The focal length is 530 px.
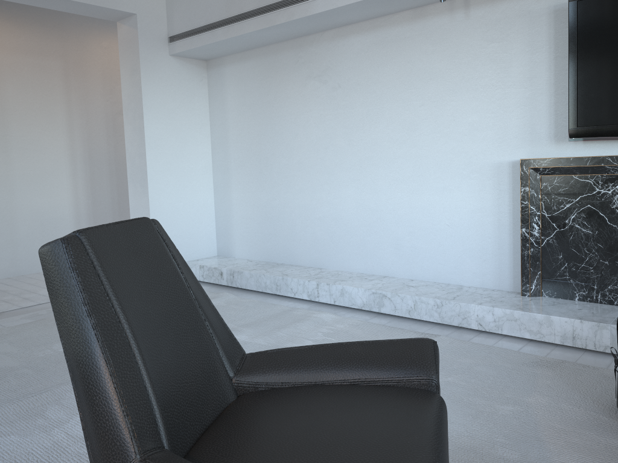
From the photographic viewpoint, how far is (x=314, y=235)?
4065 mm

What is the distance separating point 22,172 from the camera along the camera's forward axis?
5.08 meters

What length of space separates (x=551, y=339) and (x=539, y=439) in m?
0.96

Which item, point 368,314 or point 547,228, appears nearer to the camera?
point 547,228

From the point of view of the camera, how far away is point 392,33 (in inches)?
137

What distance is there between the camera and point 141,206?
439cm

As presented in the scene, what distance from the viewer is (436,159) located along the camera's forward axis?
3.35m

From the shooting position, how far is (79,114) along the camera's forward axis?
549 centimetres

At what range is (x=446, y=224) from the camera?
335 centimetres

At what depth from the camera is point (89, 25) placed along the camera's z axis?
18.2 feet

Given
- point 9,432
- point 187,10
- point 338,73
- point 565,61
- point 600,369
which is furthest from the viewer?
point 187,10

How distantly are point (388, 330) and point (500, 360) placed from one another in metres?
0.67

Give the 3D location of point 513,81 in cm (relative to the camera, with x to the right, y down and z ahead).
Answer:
(115, -72, 300)

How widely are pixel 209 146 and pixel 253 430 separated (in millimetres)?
3810

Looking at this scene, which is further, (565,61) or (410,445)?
(565,61)

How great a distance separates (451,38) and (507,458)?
7.86ft

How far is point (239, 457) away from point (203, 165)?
3836mm

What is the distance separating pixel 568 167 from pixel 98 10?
3.46m

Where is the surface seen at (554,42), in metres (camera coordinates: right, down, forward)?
(1.30, -0.89, 2.84)

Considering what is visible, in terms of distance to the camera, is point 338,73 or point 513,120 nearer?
point 513,120

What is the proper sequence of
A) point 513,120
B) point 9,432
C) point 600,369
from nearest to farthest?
point 9,432 < point 600,369 < point 513,120

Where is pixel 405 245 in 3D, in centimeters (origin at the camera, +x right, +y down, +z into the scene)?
(64, 24, 355)

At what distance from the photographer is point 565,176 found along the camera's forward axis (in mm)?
2836
